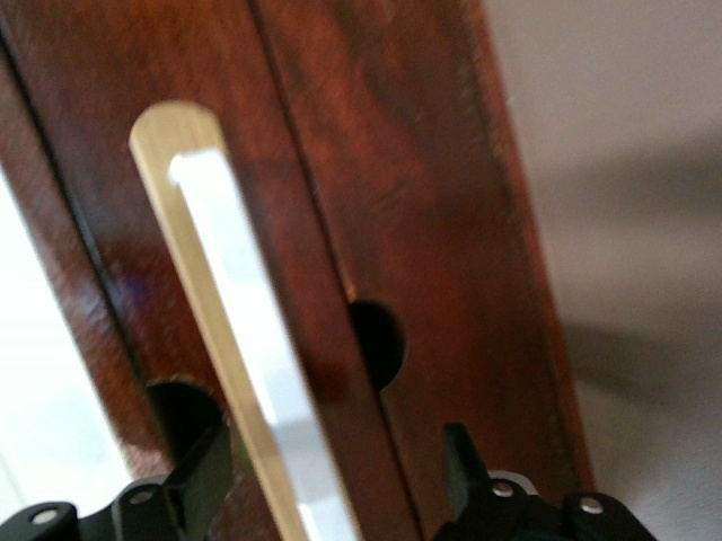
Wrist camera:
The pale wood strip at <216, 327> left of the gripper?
yes
